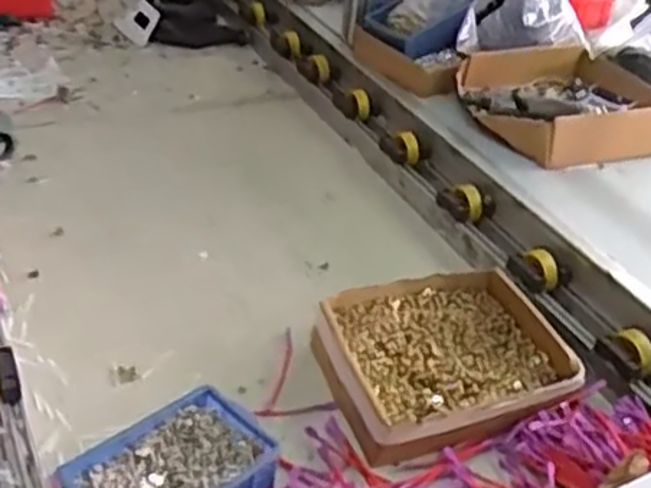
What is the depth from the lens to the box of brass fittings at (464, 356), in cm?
85.6
